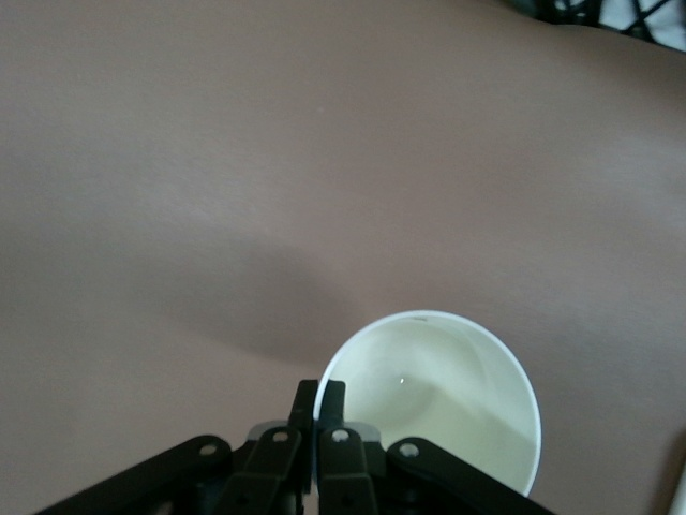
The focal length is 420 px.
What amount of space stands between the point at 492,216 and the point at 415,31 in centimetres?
13.9

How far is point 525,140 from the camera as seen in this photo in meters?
0.286

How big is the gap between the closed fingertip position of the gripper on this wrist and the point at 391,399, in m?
0.057

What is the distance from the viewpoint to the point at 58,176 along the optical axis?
0.298 metres

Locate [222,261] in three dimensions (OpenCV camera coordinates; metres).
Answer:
(-0.088, -0.001, 0.295)

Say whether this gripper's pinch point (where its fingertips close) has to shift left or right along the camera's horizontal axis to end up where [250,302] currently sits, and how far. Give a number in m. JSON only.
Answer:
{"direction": "left", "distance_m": 0.058}

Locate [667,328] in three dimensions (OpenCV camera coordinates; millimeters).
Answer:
(222, 46, 285)

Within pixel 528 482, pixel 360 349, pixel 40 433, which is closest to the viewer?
pixel 528 482

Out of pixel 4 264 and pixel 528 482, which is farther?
pixel 4 264

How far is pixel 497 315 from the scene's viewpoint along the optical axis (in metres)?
0.289

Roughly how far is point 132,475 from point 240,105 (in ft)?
0.829

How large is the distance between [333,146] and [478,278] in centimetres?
13.7

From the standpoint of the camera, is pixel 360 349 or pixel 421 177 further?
pixel 421 177

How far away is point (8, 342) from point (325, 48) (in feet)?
1.027

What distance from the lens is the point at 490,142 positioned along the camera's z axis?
0.287 meters

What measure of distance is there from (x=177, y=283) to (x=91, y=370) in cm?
9.1

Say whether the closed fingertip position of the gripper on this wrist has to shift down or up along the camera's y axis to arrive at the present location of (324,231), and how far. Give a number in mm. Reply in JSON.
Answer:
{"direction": "up", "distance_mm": 84}

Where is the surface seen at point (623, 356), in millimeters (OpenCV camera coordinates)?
(193, 66, 287)

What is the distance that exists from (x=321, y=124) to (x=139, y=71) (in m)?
0.136

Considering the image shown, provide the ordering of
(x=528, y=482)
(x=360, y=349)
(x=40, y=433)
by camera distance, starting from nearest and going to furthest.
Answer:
(x=528, y=482)
(x=360, y=349)
(x=40, y=433)

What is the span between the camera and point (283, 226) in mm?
293

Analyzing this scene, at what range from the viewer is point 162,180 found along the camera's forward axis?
0.295m

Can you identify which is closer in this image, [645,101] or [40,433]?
[645,101]

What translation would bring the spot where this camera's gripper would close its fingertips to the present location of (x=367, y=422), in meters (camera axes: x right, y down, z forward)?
(0.021, 0.019, 0.046)

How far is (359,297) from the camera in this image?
29.2 cm

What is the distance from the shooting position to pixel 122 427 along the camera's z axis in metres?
0.300

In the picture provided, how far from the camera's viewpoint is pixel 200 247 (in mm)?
295
